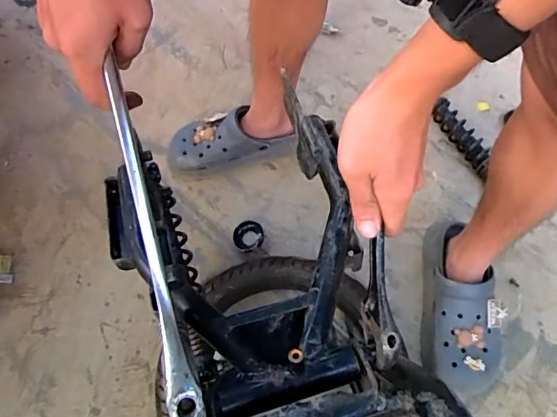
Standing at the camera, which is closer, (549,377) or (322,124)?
(322,124)

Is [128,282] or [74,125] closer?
[128,282]

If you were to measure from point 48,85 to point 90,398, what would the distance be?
0.645 m

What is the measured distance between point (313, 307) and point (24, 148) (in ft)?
2.566

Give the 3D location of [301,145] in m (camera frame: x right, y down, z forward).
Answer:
(0.026, -0.071, 0.515)

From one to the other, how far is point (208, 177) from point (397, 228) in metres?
0.539

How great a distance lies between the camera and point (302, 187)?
85.2 cm

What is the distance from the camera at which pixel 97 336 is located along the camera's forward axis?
0.757 m

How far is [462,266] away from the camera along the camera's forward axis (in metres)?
0.691

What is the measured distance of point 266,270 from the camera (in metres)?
0.730

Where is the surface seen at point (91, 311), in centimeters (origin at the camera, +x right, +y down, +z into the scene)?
(-31.1, 17.2, 77.0)

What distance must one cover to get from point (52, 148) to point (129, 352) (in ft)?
1.437

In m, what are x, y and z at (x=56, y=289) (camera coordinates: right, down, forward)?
(-0.380, 0.139, 0.791)

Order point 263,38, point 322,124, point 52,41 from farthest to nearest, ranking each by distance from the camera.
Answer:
point 263,38 > point 322,124 > point 52,41

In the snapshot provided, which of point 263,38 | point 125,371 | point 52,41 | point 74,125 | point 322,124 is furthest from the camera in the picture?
point 74,125

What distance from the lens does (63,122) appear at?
0.933 metres

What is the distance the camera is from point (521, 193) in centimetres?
53.6

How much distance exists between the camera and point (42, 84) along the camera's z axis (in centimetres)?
98.2

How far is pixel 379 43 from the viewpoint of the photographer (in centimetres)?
100.4

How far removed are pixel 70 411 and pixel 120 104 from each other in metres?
0.585

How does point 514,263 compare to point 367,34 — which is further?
point 367,34

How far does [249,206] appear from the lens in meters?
0.835

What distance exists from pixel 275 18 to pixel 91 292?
53.5 centimetres
